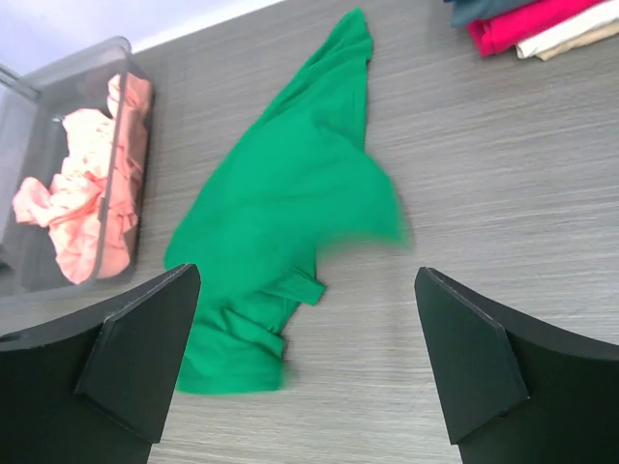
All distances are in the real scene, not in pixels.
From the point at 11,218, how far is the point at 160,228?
0.33 meters

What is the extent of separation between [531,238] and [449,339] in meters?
0.32

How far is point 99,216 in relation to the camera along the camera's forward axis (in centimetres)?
58.3

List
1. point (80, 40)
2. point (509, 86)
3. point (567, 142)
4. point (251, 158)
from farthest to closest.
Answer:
point (80, 40)
point (251, 158)
point (509, 86)
point (567, 142)

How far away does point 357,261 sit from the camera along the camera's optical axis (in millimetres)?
441

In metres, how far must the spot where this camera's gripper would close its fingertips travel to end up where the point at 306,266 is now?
0.31

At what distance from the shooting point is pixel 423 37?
1.630 feet

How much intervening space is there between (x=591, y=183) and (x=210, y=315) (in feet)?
1.46

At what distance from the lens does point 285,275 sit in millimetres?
456

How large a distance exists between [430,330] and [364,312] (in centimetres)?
29.5

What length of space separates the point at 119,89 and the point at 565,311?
2.283ft

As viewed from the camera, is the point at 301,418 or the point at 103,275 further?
the point at 103,275

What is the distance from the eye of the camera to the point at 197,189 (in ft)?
1.85

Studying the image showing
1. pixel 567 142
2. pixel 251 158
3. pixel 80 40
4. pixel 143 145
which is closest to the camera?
pixel 567 142

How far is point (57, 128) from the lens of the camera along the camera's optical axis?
0.75 metres

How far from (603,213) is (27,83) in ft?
3.42

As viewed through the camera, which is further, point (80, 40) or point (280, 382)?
point (80, 40)

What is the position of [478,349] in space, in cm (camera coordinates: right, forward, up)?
(4.2, 9.5, -3.0)

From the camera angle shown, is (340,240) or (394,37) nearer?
(340,240)

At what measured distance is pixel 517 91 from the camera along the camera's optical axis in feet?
1.41

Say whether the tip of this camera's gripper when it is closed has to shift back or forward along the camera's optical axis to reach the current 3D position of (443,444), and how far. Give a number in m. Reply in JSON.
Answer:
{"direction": "forward", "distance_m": 0.209}

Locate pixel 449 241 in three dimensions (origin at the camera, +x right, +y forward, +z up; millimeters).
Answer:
(150, 410, -10)

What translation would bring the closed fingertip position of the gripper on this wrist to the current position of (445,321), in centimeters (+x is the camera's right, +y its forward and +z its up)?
(4.5, -3.1, -1.0)

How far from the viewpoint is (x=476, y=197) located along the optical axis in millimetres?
413

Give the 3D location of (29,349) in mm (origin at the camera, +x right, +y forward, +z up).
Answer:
(-48, 65, -20)

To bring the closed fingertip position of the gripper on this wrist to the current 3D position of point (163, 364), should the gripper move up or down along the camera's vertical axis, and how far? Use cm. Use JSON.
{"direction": "down", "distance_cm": 2.4}

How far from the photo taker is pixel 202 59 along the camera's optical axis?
0.65 m
